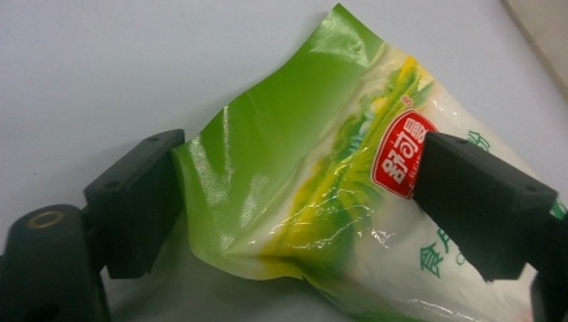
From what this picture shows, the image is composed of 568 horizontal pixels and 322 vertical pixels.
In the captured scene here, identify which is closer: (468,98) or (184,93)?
(184,93)

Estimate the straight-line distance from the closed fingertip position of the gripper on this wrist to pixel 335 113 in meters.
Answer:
0.021

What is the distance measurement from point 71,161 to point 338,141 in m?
0.088

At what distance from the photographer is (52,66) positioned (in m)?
0.100

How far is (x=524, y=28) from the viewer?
9.39 inches

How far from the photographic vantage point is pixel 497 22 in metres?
0.239

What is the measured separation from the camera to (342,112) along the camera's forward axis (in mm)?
113

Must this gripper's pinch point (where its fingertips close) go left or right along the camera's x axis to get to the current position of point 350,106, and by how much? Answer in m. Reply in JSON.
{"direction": "right", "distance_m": 0.021}

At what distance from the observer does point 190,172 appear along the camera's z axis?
0.247 feet

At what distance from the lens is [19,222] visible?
60mm

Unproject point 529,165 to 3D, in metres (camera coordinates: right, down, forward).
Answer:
(0.159, 0.003, 0.187)

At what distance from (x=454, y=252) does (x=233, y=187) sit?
73mm

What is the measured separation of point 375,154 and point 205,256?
6.5cm

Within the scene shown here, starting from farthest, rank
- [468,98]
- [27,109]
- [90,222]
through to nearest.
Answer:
1. [468,98]
2. [27,109]
3. [90,222]

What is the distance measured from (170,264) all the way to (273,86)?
0.251 feet

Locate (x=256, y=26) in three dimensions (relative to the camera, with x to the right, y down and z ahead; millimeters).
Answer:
(-13, -66, 141)

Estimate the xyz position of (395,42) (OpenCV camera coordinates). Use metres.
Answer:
(0.069, -0.073, 0.178)

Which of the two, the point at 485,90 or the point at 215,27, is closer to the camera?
the point at 215,27

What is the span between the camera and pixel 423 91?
0.424ft

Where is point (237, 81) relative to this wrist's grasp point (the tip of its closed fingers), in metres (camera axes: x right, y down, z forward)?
(-0.025, -0.030, 0.019)

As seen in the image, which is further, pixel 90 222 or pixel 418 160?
pixel 418 160

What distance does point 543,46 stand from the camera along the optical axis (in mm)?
230

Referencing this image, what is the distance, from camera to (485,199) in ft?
0.221

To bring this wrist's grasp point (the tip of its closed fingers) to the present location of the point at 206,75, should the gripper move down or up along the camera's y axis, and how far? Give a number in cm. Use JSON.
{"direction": "up", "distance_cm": 3.1}

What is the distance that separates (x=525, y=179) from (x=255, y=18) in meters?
0.128

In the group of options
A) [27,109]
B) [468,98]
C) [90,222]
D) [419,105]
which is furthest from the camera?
[468,98]

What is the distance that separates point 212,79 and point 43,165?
0.215 ft
